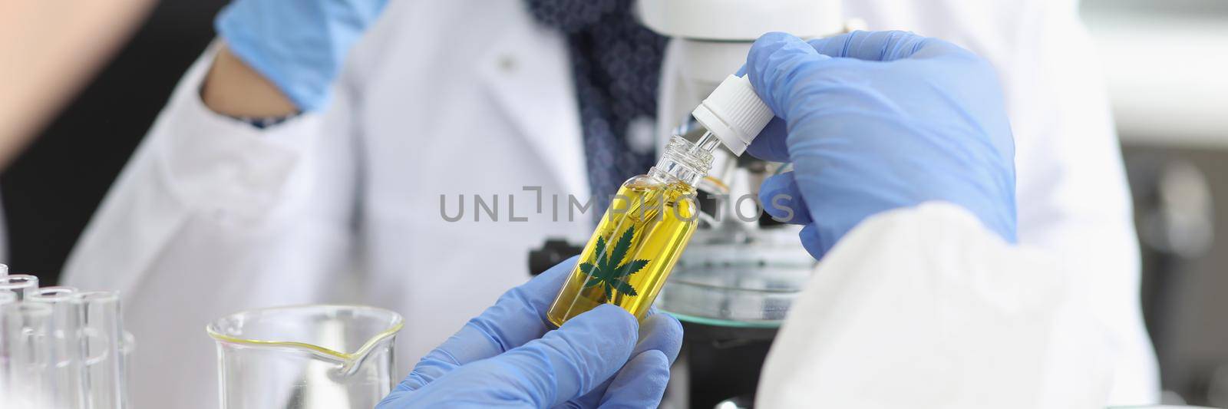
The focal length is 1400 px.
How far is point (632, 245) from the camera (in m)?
0.53
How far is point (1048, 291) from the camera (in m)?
0.44
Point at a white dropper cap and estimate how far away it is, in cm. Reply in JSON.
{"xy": [734, 113], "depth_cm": 52.5}
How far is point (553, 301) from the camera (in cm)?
57.5
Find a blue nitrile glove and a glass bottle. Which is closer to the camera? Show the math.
Blue nitrile glove: at (881, 132), depth ≈ 48.5 cm
Glass bottle: at (657, 212), depth ≈ 53.7 cm
Depths: 48.5 < 53.7
Answer: blue nitrile glove
